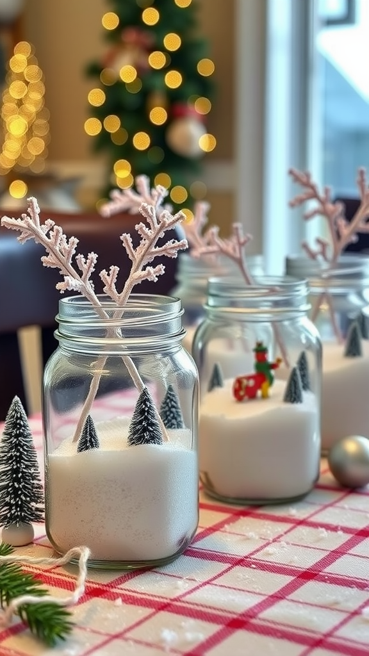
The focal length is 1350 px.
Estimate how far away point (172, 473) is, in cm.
82.0
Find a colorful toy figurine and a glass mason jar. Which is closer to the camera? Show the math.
Colorful toy figurine: at (257, 377), depth ≈ 96.1 cm
Glass mason jar: at (122, 432), depth ≈ 83.9 cm
Comparison: 83.9 < 96.1
Closer to the camera: glass mason jar
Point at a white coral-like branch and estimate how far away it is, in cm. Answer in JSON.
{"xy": [135, 198], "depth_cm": 106.6}
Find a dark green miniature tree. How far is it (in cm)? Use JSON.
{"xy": [144, 422], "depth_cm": 81.6}
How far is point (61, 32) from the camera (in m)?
2.90
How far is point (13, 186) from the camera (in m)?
2.69
